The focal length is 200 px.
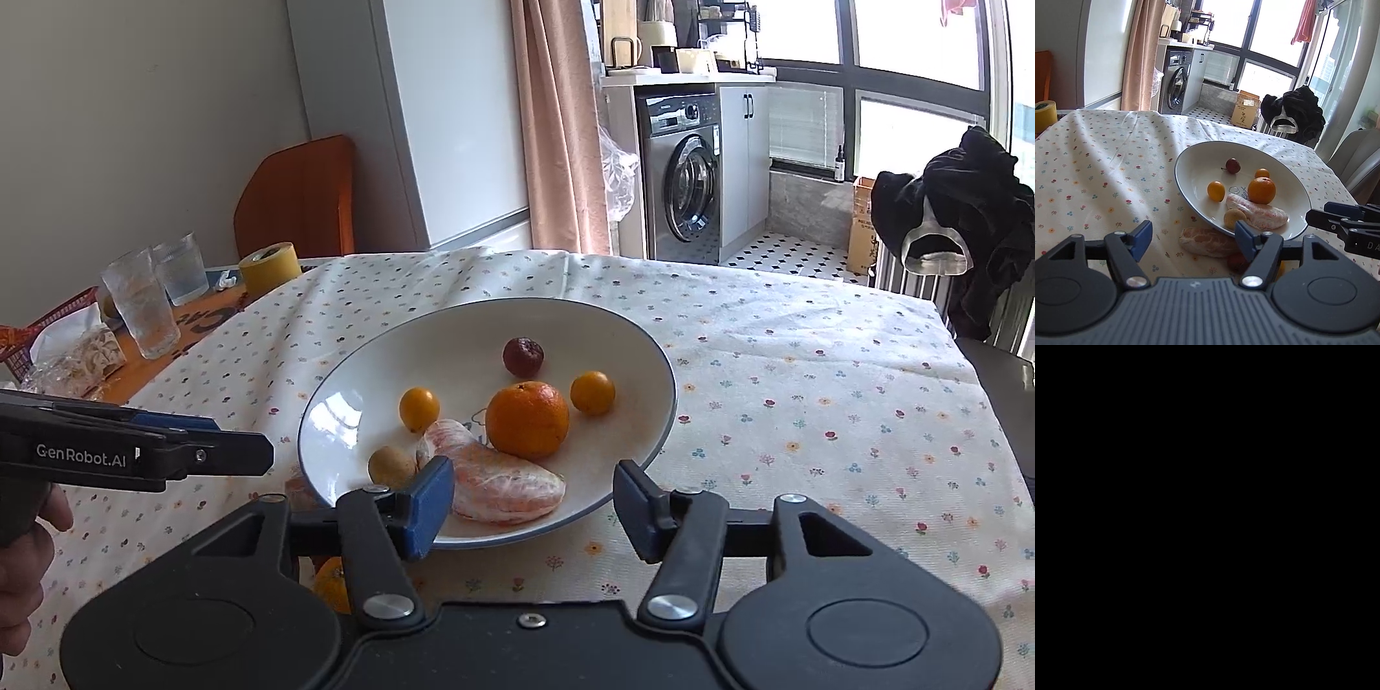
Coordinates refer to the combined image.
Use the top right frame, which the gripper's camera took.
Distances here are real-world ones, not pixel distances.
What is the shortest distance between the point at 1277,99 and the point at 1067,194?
128.4cm

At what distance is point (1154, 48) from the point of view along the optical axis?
101.3 cm

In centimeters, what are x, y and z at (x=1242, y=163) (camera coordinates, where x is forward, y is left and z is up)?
(34.1, -6.0, 1.6)

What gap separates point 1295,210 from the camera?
0.267 metres

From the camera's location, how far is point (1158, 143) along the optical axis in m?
0.359

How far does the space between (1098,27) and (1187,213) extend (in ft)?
3.007

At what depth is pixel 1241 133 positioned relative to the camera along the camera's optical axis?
49.3 centimetres

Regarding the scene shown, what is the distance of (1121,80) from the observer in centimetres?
97.6

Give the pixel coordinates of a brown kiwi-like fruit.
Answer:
[1234, 218]

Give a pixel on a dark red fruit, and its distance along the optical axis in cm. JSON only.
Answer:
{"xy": [1233, 165], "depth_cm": 31.6}

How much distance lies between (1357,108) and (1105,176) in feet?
4.647

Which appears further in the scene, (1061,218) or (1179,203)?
(1179,203)

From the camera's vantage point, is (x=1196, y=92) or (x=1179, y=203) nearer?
(x=1179, y=203)

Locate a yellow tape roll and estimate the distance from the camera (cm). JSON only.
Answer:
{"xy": [1040, 117], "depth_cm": 29.1}

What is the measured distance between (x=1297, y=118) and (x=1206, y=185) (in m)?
1.059

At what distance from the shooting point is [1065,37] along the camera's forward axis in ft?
1.846

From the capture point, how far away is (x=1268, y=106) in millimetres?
1160

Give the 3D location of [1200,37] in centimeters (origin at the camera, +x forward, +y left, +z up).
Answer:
(217.6, 6.3, 179.5)

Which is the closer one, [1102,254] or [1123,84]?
[1102,254]

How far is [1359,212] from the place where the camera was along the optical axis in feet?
0.611

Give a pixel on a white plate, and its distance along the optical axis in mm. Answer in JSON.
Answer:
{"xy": [1196, 170], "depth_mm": 293}
